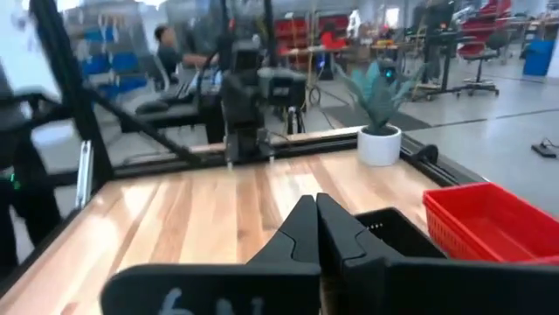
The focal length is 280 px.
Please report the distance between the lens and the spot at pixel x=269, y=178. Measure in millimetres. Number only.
669
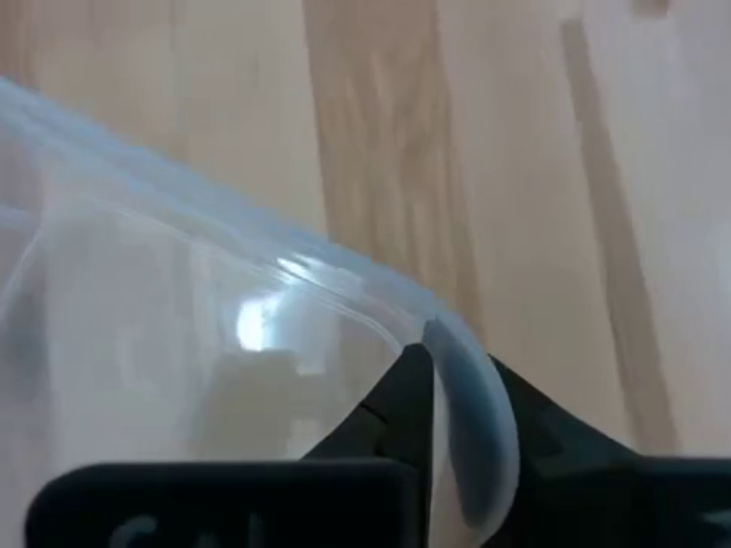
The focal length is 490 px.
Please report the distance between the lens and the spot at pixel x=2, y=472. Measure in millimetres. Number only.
149
